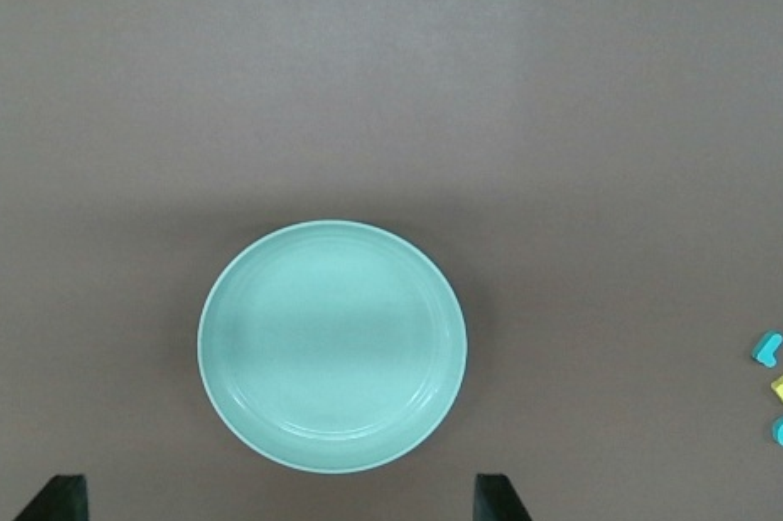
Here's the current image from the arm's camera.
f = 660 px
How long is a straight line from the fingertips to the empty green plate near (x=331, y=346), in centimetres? 34 centimeters
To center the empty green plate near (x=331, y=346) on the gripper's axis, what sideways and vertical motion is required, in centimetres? 2 centimeters right, then 5 centimeters down
